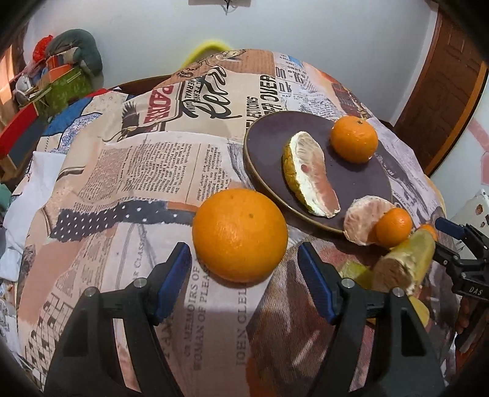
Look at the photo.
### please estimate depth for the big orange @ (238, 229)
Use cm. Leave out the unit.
10.0

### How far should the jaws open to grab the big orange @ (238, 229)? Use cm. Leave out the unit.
5.8

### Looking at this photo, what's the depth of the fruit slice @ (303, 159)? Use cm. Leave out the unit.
17.6

